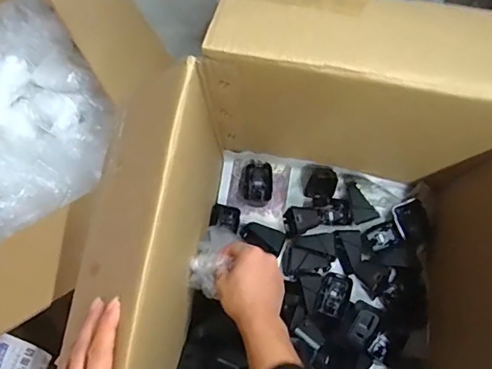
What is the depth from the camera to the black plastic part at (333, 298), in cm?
77.6
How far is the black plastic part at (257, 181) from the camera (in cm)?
80.2
